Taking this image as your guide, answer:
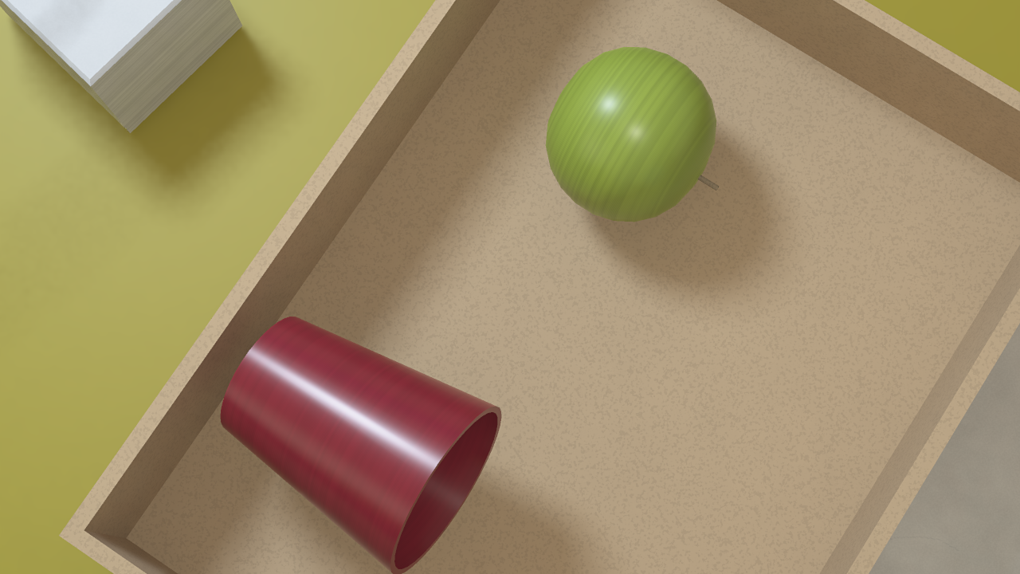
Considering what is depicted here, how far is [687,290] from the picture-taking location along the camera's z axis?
30.41 inches

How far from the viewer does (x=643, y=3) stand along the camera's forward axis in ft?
2.634

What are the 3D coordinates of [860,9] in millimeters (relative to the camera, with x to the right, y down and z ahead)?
(161, -128, 724)

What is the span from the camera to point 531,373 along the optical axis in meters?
0.765

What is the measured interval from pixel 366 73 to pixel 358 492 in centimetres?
24.3

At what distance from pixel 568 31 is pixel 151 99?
212mm

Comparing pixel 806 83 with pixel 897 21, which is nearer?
pixel 897 21

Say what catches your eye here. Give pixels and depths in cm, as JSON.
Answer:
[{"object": "cup", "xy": [361, 436], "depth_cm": 65.7}]

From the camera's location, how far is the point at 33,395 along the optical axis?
77.2 centimetres

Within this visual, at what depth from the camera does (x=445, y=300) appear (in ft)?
2.537

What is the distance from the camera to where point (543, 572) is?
2.448ft

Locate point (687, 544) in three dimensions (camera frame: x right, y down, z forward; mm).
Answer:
(84, 122, 748)

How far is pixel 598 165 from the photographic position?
0.713 metres

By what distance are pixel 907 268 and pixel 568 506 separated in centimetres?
20.3

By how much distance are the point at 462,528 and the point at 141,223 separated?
22.1cm

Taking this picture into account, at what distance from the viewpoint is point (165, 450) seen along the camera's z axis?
0.725 metres
